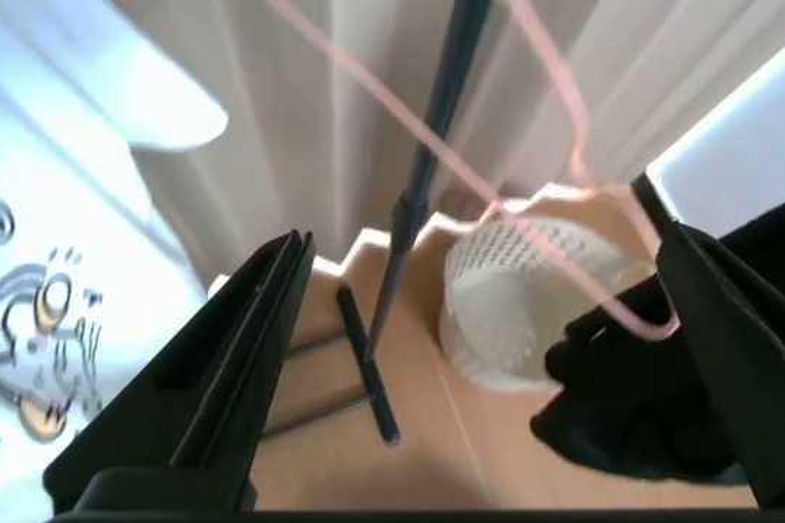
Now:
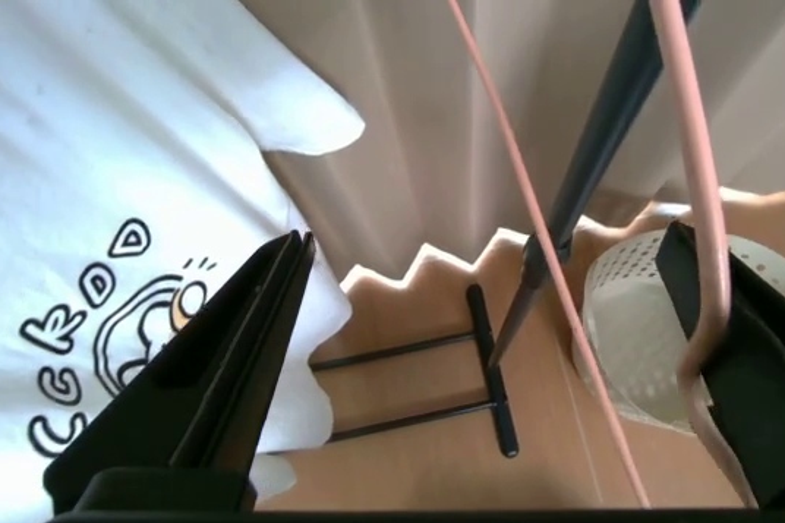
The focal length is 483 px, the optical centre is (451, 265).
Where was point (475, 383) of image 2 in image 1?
[352, 380]
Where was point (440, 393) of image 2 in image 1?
[318, 394]
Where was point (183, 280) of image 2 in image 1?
[48, 272]
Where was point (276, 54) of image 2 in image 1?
[146, 51]
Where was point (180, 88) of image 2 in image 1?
[45, 75]
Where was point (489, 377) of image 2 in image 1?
[366, 371]
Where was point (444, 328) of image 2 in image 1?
[318, 332]
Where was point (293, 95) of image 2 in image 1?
[160, 90]
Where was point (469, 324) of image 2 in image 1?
[341, 325]
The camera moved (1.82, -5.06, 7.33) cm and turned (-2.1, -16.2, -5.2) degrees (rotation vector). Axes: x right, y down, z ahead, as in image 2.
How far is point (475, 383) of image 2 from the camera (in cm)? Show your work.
Match in image 1: (352, 380)
Lens distortion: small
Corrected for the turn = (352, 380) rotated by (2.1, 16.2, 5.2) degrees = (481, 356)
Parallax in y = 356 - 383 = -27 px
Pixels from centre = 356 - 265 = 91 px
Depth = (focal length * move down - pixels from centre * move ahead) / parallax = (483 * (-5.06) - 91 * 7.33) / (-27) = (-2443.98 - 667.03) / (-27) = -3111.01 / (-27) = 115.2 cm
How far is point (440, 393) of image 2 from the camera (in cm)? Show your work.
Match in image 1: (318, 394)
Lens distortion: small
Corrected for the turn = (318, 394) rotated by (2.1, 16.2, 5.2) degrees = (448, 365)
Parallax in y = 365 - 393 = -28 px
Pixels from centre = 365 - 265 = 100 px
Depth = (focal length * move down - pixels from centre * move ahead) / parallax = (483 * (-5.06) - 100 * 7.33) / (-28) = (-2443.98 - 733) / (-28) = -3176.98 / (-28) = 113.5 cm
